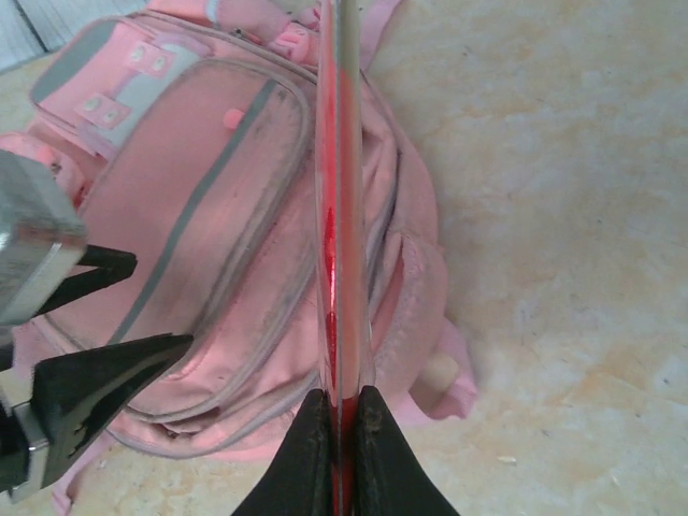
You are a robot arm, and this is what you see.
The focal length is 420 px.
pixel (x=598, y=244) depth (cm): 26.7
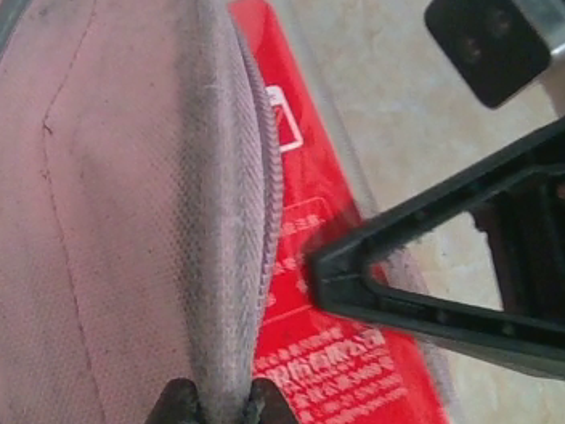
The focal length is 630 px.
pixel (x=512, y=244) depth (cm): 16.9
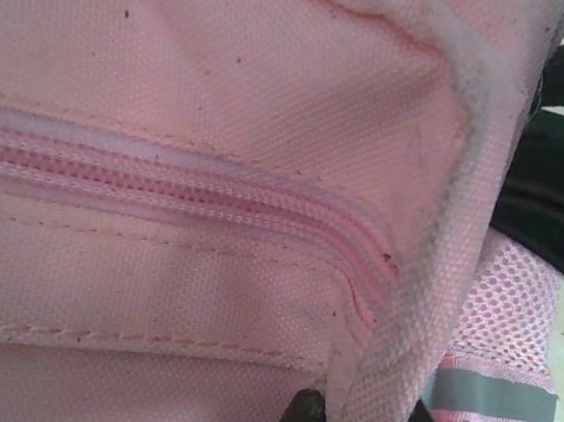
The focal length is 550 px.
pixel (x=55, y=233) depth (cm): 13.3
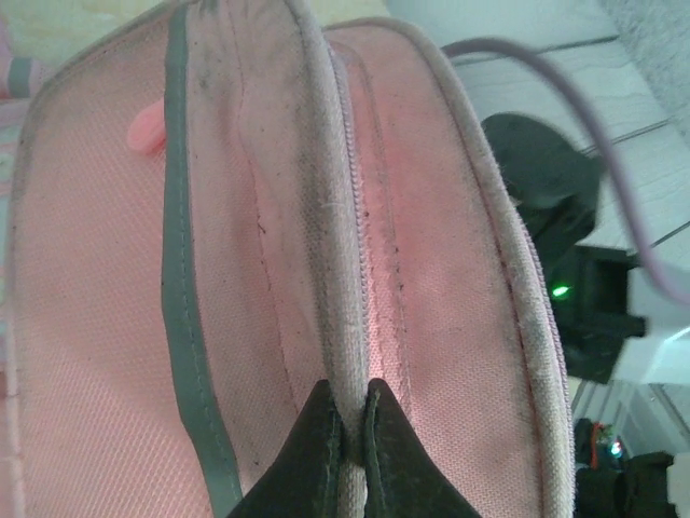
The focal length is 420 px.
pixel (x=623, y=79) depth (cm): 55.1
